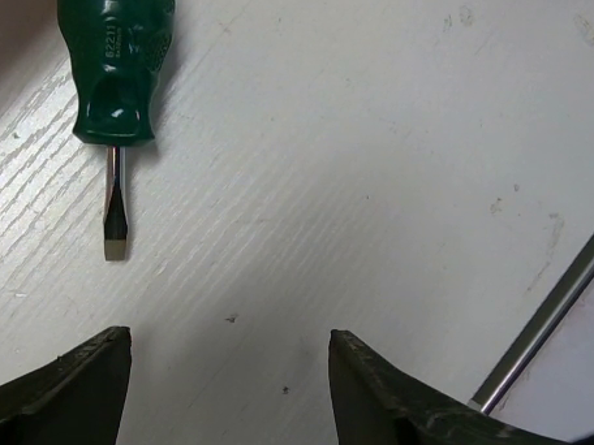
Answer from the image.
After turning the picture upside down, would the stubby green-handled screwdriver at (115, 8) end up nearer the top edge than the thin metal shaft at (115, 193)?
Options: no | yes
no

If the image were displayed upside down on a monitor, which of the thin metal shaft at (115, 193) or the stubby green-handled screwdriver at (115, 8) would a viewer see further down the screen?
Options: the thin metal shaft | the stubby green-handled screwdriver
the stubby green-handled screwdriver

